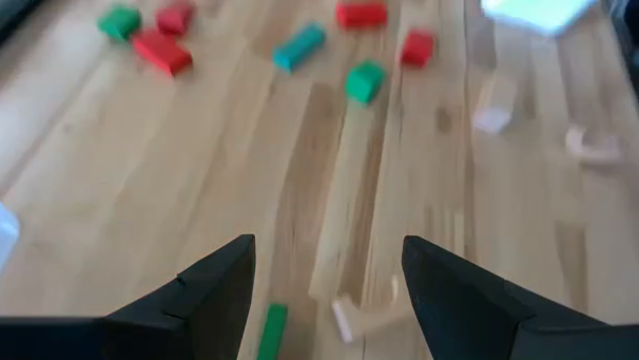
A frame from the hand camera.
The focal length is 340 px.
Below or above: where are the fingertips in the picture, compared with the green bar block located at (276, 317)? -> In the picture, the fingertips are above the green bar block located at (276, 317).
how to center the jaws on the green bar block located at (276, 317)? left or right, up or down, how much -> Move the gripper 0.032 m to the left and 0.128 m down.
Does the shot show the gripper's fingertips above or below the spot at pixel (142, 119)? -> The gripper's fingertips appear below the spot at pixel (142, 119) in the shot.
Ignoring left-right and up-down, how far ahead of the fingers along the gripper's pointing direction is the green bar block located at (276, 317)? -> 0.123 m along the approach axis.
